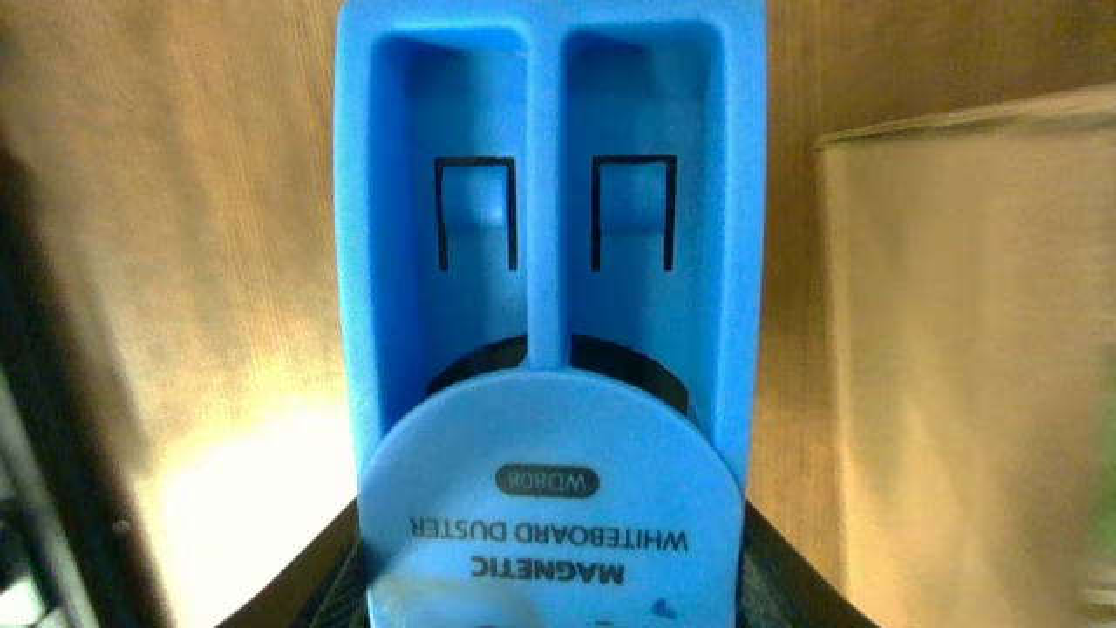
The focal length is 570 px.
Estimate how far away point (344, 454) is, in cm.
19.9
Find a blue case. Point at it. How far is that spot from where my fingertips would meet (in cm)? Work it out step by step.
Where the fingertips would meet: at (551, 519), depth ≈ 9.5 cm
Blue case: at (551, 147), depth ≈ 6.6 cm
Forward = object depth - fingertip depth = 6.6 - 9.5 = -2.9 cm
Right of the fingertips ≈ 0.0 cm
Down from the fingertips ≈ -5.4 cm
Distance = sqrt(forward^2 + right^2 + down^2) = sqrt((-2.9)^2 + 0.0^2 + (-5.4)^2) = 6.1 cm
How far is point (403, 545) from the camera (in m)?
0.07
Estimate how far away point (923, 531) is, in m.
0.18
